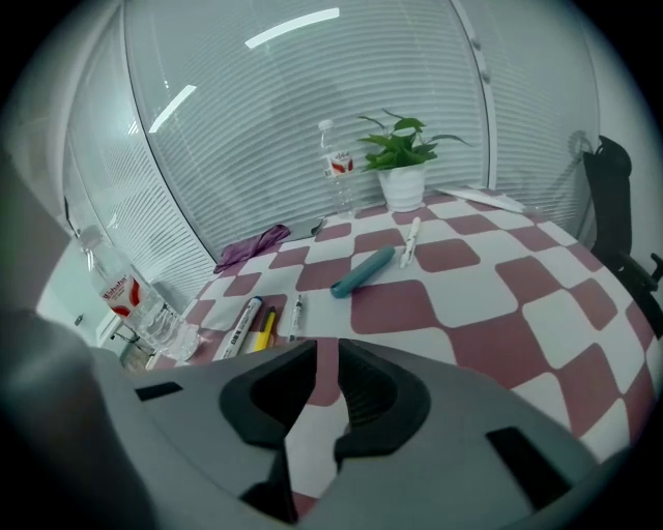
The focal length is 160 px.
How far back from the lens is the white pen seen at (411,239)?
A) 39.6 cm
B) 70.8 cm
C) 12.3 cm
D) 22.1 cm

D

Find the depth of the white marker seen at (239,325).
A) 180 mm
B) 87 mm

A

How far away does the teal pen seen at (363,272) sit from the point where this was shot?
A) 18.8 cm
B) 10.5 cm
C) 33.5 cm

A

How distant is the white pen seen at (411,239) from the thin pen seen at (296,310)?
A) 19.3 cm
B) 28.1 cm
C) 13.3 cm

A

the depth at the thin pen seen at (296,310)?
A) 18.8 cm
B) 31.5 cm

A

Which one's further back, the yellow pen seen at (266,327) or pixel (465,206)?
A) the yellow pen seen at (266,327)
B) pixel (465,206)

B

